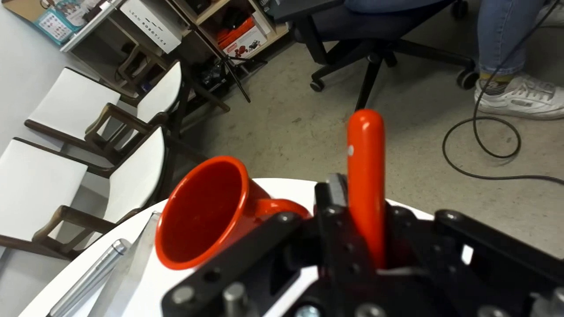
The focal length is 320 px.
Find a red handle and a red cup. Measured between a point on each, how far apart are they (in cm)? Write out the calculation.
Red handle: at (365, 131), depth ≈ 11.5 cm
Red cup: at (218, 206), depth ≈ 28.6 cm
Difference across the image ≈ 10.0 cm
Depth difference = 28.6 - 11.5 = 17.1 cm
Distance = √(difference across the image² + depth difference²) = √(10.0² + 17.1²) = 19.8 cm
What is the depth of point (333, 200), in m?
0.14
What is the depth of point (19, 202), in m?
1.34
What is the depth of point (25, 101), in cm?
171.3
